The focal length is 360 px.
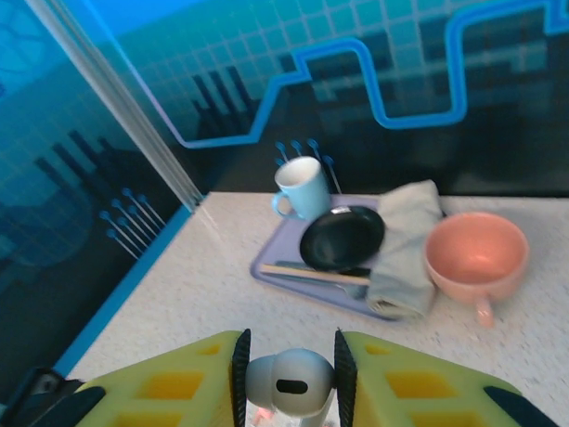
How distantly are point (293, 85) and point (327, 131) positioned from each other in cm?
9.8

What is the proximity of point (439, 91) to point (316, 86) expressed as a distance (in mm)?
187

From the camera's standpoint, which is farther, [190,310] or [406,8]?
[190,310]

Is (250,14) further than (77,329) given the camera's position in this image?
No

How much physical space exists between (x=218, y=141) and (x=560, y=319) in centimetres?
65.8

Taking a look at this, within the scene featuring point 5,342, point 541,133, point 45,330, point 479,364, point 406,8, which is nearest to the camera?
point 479,364

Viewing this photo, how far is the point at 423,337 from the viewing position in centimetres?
46.6

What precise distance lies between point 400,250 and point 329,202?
0.635 feet

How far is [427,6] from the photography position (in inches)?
17.24

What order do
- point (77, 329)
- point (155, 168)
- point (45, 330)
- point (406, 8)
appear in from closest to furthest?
point (406, 8)
point (45, 330)
point (77, 329)
point (155, 168)

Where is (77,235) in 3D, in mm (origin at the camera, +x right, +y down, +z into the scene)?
(-429, 45, 750)

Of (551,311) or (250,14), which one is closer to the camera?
(551,311)

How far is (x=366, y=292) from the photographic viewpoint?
536mm

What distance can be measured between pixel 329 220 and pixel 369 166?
12.1 cm

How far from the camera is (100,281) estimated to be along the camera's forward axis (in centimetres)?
79.3

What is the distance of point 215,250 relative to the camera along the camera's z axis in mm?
764

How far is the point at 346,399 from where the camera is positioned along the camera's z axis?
7.9 cm

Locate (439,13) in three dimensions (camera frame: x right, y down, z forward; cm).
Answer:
(18.9, -24.4, 43.8)

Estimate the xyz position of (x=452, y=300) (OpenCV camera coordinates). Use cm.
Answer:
(22.6, 11.7, 48.5)

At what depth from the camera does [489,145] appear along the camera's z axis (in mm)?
531

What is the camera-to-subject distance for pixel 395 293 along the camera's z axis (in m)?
0.462

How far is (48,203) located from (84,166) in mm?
104

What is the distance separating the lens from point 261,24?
1.802 ft
